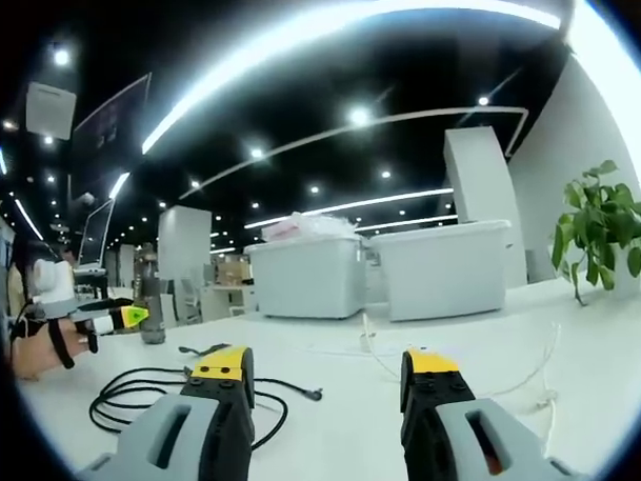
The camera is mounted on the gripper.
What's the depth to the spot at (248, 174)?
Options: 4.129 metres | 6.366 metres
4.129 metres
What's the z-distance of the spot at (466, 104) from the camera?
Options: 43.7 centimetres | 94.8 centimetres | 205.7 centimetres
205.7 centimetres
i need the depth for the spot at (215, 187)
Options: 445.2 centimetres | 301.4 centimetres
445.2 centimetres
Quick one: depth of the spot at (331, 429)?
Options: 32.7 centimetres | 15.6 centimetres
15.6 centimetres
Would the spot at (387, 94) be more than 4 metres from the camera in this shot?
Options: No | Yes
No
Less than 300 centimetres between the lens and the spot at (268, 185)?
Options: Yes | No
No
